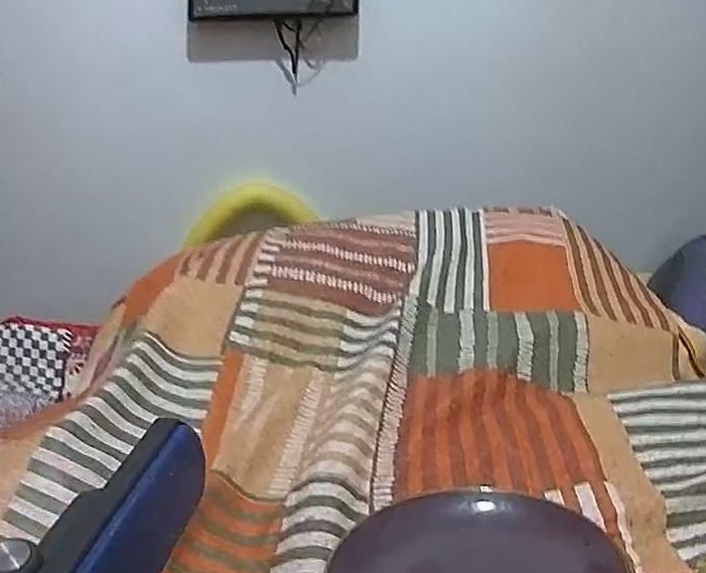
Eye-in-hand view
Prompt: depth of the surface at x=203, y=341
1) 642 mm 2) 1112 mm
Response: 1) 642 mm

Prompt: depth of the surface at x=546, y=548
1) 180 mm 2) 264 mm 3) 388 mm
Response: 3) 388 mm

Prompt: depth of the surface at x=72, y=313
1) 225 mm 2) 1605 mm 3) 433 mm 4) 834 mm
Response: 2) 1605 mm

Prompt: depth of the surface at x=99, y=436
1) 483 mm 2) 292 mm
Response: 1) 483 mm

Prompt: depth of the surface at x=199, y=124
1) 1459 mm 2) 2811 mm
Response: 1) 1459 mm

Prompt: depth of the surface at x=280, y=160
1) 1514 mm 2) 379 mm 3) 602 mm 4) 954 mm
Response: 1) 1514 mm

